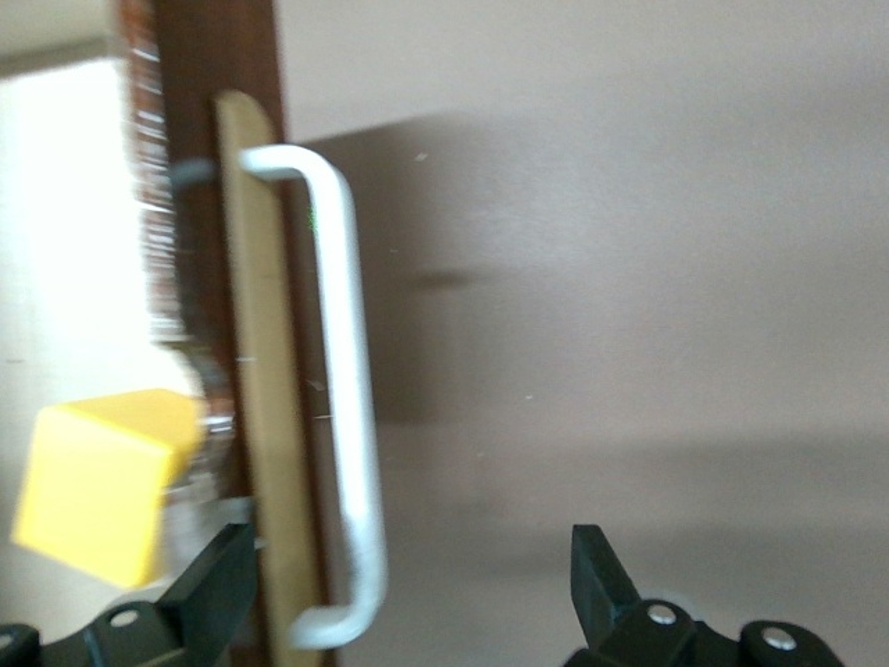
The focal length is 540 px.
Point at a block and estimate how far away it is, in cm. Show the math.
Location: (103, 478)
Edge pixels: (74, 567), (132, 391)
Size in pixels = sqrt((132 - 74)**2 + (567 - 391)**2) = 185 px
Physical size ~ 6.1 cm
Depth = focal length * physical size / size in pixels = 540 * 6.1 / 185 = 17.8 cm
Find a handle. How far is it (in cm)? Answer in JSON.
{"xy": [339, 388], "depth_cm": 17.6}
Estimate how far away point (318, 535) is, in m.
0.207
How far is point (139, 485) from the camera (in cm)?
16.9
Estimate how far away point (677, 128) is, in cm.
27.7
